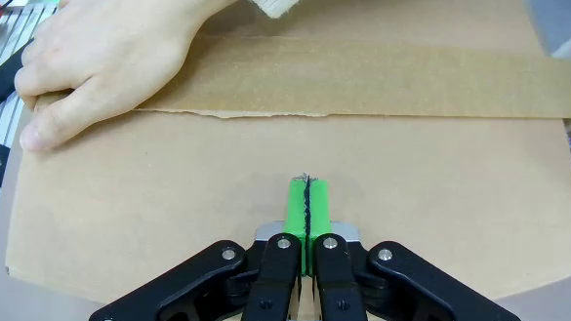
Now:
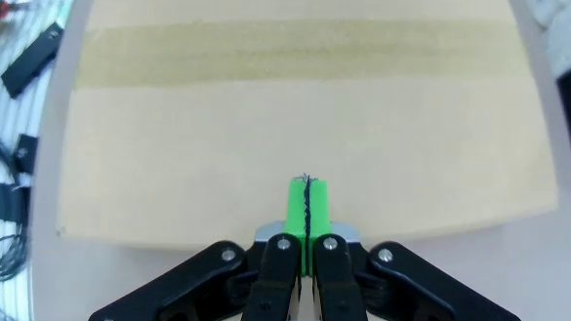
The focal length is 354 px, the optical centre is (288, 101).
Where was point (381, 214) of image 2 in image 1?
hidden
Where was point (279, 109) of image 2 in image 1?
[271, 146]
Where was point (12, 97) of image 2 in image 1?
out of view
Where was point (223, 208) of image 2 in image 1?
hidden
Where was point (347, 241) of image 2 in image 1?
on the gripper
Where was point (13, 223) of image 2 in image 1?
out of view
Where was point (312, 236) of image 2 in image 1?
on the gripper
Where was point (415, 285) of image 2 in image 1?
on the gripper
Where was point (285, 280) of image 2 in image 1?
on the gripper
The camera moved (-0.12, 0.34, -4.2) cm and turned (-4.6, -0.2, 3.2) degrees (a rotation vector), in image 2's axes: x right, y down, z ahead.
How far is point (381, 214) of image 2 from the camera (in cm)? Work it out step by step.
In image 1: hidden, so can't triangulate
Depth: about 19.1 cm
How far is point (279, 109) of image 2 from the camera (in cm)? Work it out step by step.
In image 1: (271, 146)
Lens distortion: small
With the camera's turn undone = (271, 146) rotated by (4.6, 0.2, -3.2) degrees = (274, 118)
Shift in y = 118 - 109 = 9 px, too small to triangulate
Depth: about 21.4 cm
